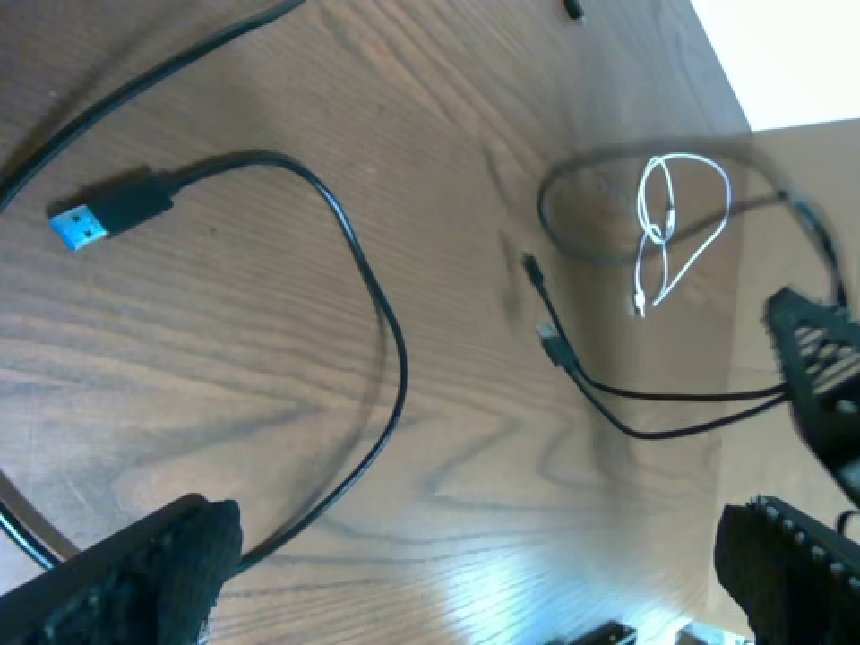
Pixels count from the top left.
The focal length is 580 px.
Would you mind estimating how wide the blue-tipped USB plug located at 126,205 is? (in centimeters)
Roughly 1.5 centimeters
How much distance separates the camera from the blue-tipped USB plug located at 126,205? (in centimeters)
Roughly 21.2 centimeters
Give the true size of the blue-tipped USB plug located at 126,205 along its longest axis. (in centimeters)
Roughly 4.2 centimeters
